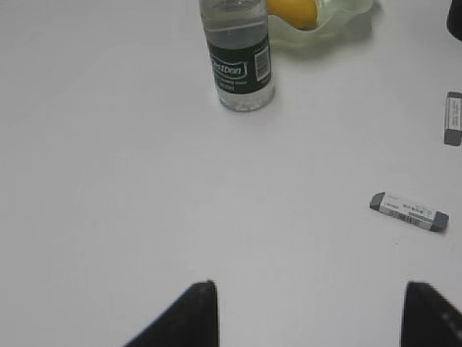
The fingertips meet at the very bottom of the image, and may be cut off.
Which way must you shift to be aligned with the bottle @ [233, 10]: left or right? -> left
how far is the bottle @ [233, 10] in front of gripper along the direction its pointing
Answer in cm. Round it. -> About 34 centimeters.
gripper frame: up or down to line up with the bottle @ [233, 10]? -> Up.
